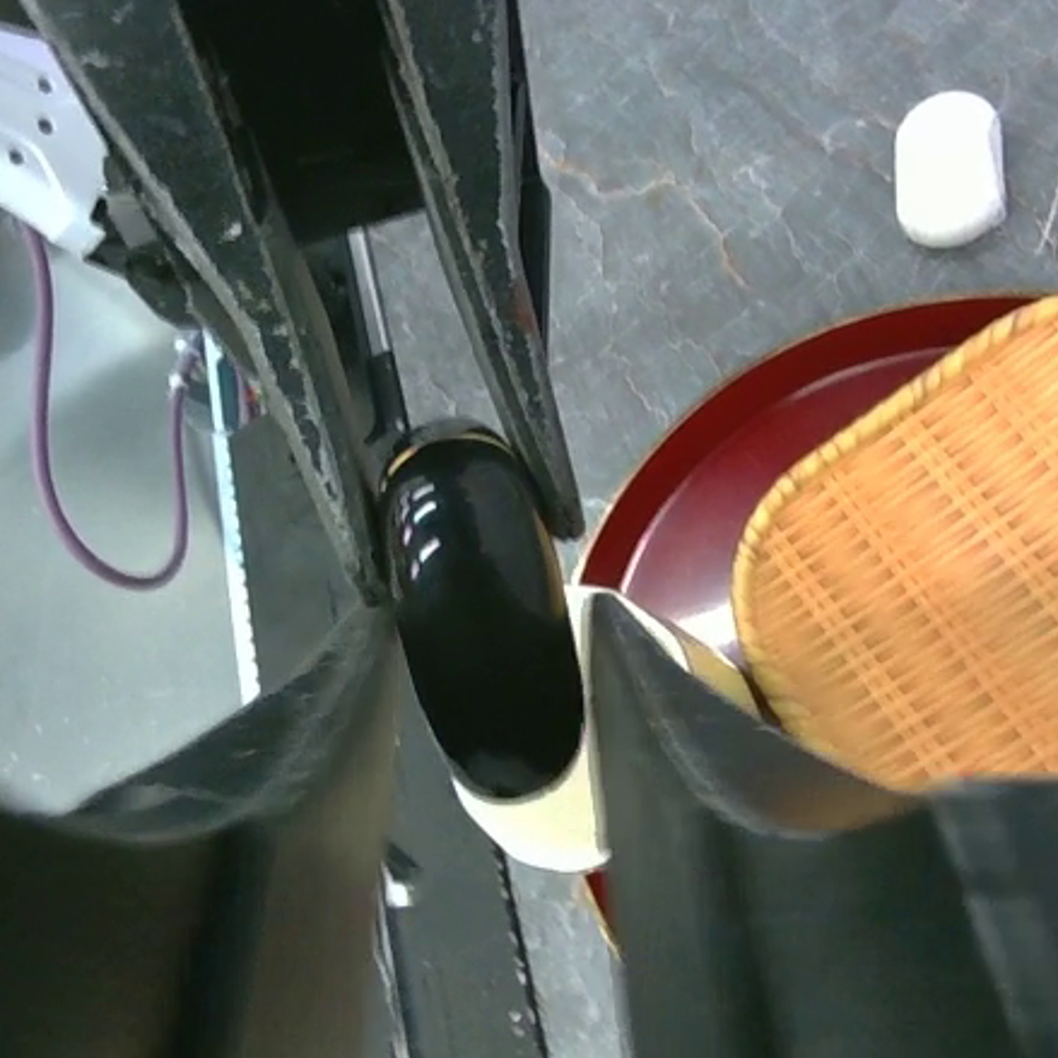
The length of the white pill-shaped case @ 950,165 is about 0.063 m.
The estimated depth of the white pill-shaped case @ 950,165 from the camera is 0.370 m.
